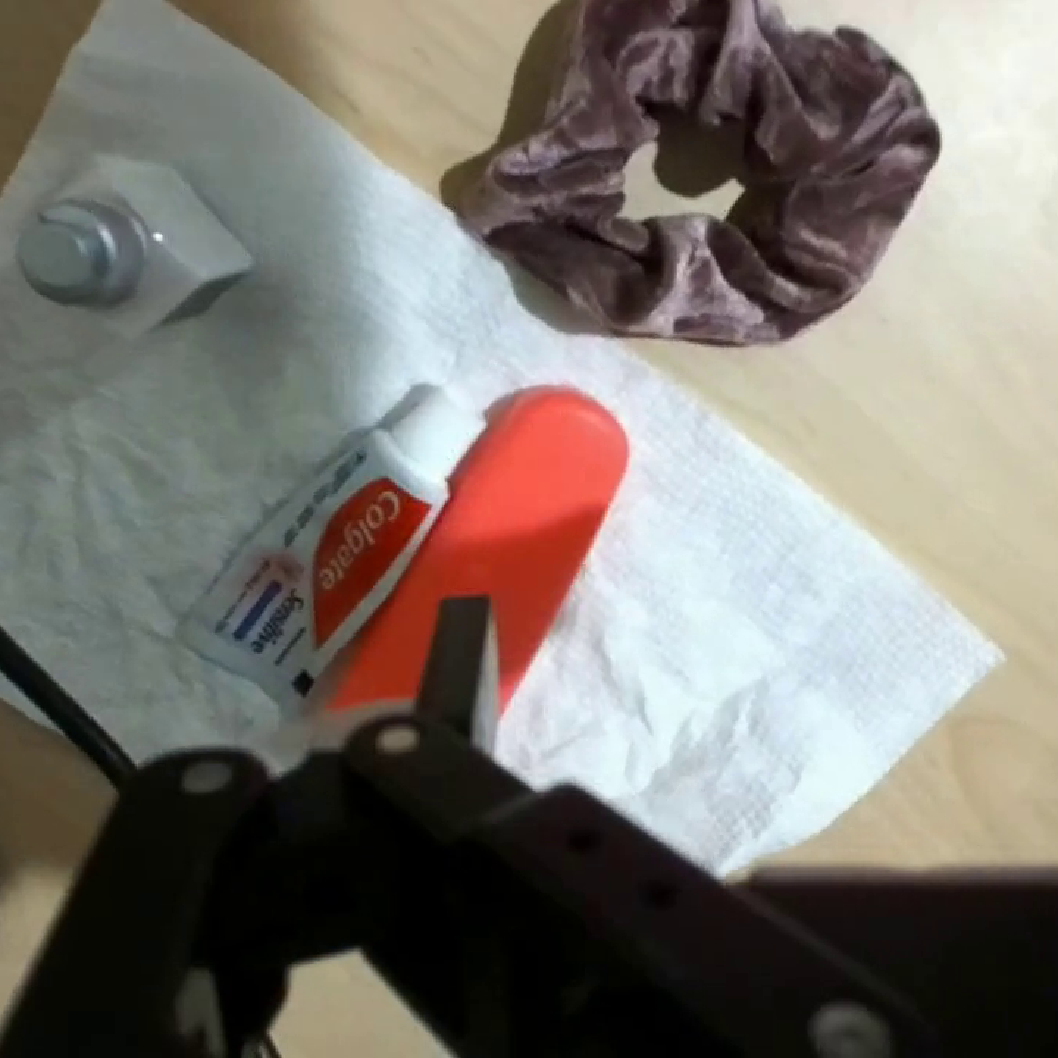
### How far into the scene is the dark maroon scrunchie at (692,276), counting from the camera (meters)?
0.259

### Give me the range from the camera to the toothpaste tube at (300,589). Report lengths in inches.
11.2

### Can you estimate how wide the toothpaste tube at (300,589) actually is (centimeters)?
3.4

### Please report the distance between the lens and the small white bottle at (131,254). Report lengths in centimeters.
20.5

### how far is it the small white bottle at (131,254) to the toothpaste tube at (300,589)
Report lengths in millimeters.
105

